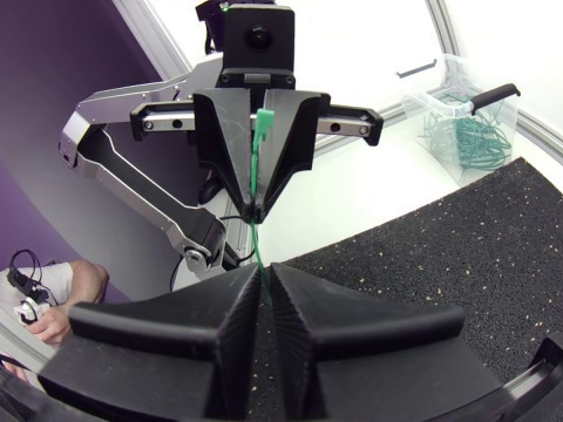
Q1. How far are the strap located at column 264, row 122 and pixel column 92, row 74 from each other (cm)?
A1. 174 centimetres.

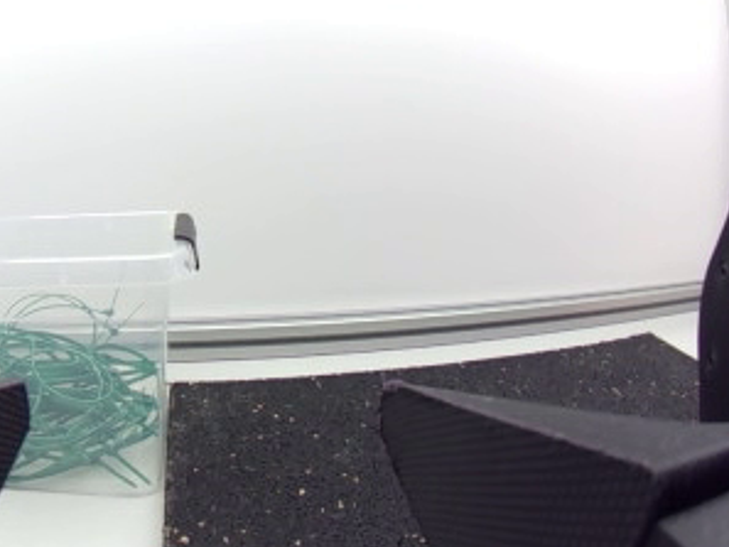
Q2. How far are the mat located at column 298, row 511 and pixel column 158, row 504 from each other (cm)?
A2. 10 centimetres.

